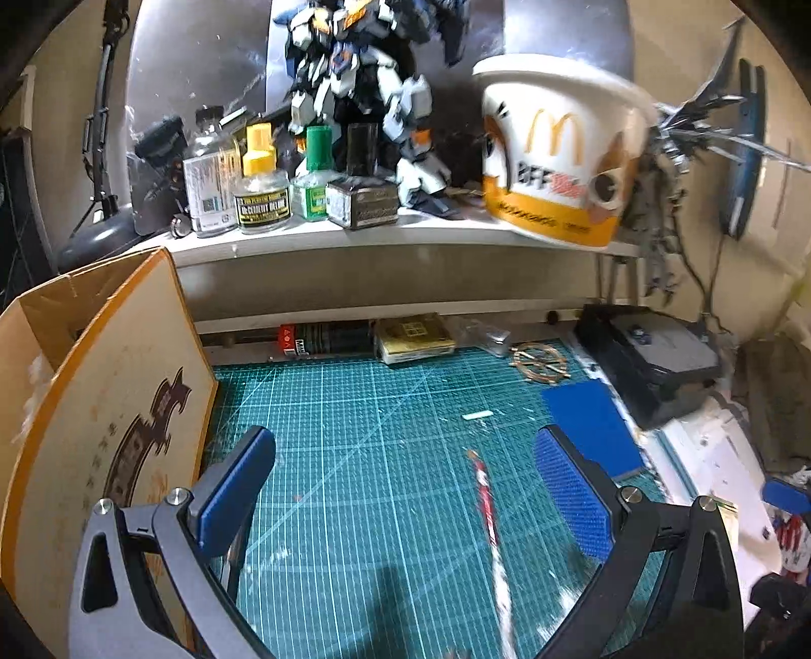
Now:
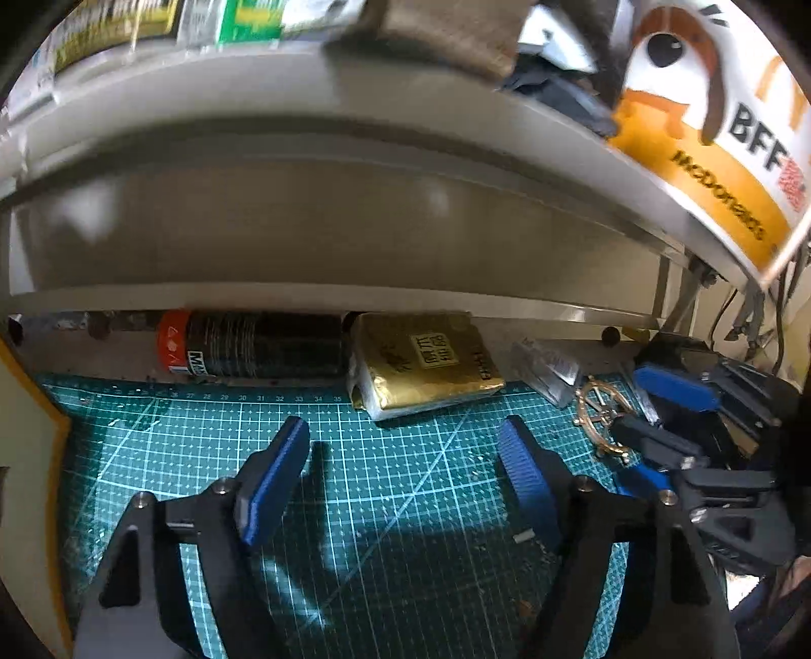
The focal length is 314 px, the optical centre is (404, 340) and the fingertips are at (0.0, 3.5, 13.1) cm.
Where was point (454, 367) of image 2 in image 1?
[425, 336]
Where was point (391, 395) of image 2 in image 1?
[390, 349]
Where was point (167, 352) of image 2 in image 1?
[284, 342]
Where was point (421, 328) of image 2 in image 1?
[409, 321]
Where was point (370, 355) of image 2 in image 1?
[382, 333]
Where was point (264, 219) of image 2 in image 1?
[323, 279]
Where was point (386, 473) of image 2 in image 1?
[394, 387]
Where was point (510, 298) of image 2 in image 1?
[466, 301]
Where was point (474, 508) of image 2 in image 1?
[440, 402]
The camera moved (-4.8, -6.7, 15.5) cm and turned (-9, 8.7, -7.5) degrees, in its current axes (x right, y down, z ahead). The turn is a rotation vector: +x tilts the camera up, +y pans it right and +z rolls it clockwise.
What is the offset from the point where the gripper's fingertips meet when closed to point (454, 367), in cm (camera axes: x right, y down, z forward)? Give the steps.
In image 1: (425, 336)
Lens distortion: small
Without the rotation = (425, 336) rotated by (9, -8.7, 7.5) degrees = (381, 286)
Parallax in y = 286 − 367 = -81 px
Pixels from centre = 286 − 340 = -54 px
Depth = (focal length × move down − pixels from centre × move ahead) ÷ parallax = (314 × (-6.7) − (-54) × 15.5) ÷ (-81) = (-2103.8 − (-837)) ÷ (-81) = -1266.8 ÷ (-81) = 15.6 cm
Right of the camera = (x − centre x) × depth ÷ focal length = (454 − 404) × 15.6 ÷ 314 = 2.5 cm
Down from the camera = (y − centre y) × depth ÷ focal length = (367 − 340) × 15.6 ÷ 314 = 1.3 cm
Offset = (right, down, depth) − fingertips = (2.5, 1.3, 15.6) − (0.0, 3.5, 13.1) = (2.5, -2.2, 2.5) cm
Between the fingers? no
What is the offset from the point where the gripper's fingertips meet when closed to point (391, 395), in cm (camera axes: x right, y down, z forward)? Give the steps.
In image 1: (390, 349)
Lens distortion: small
Without the rotation = (390, 349) rotated by (9, -8.7, 7.5) degrees = (343, 294)
Parallax in y = 294 − 395 = -101 px
Pixels from centre = 294 − 340 = -46 px
Depth = (focal length × move down − pixels from centre × move ahead) ÷ parallax = (314 × (-6.7) − (-46) × 15.5) ÷ (-101) = (-2103.8 − (-713)) ÷ (-101) = -1390.8 ÷ (-101) = 13.8 cm
Right of the camera = (x − centre x) × depth ÷ focal length = (391 − 404) × 13.8 ÷ 314 = -0.6 cm
Down from the camera = (y − centre y) × depth ÷ focal length = (395 − 340) × 13.8 ÷ 314 = 2.4 cm
Offset = (right, down, depth) − fingertips = (-0.6, 2.4, 13.8) − (0.0, 3.5, 13.1) = (-0.6, -1.1, 0.7) cm
Between the fingers? maybe
